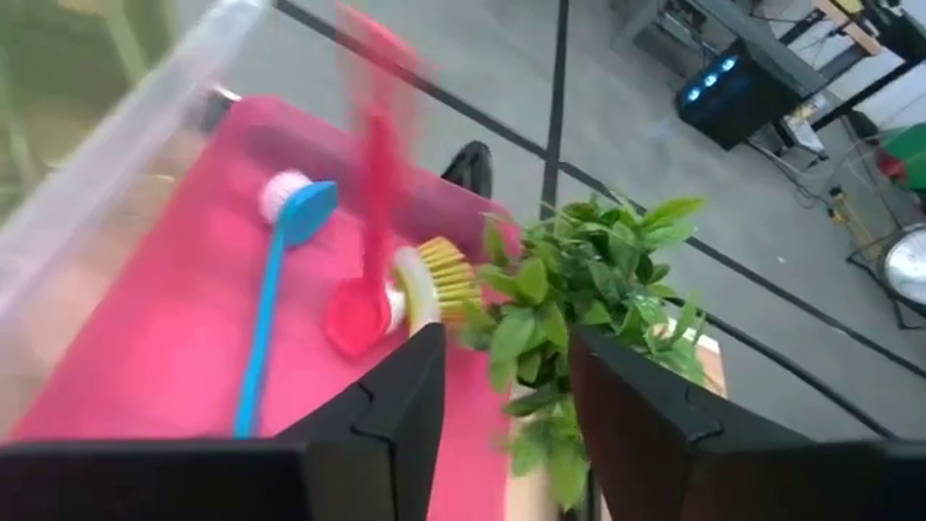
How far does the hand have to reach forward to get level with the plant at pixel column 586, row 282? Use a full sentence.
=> Projected onto the approach axis, the distance from the fingertips to the plant at pixel column 586, row 282 comes to 12.2 centimeters.
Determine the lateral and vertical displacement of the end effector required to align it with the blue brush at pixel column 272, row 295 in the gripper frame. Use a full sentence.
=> The gripper should go 12.0 centimeters to the left and 5.7 centimeters down.
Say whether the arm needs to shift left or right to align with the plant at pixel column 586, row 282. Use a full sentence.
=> Aligning the TCP with the plant at pixel column 586, row 282 requires a shift to the right.
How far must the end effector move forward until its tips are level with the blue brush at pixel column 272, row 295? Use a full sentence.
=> Measured along the approach axis, the fingertips are short of the blue brush at pixel column 272, row 295 by 15.0 centimeters.
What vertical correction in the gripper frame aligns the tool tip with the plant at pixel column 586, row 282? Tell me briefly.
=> Shift 3.7 centimeters down.
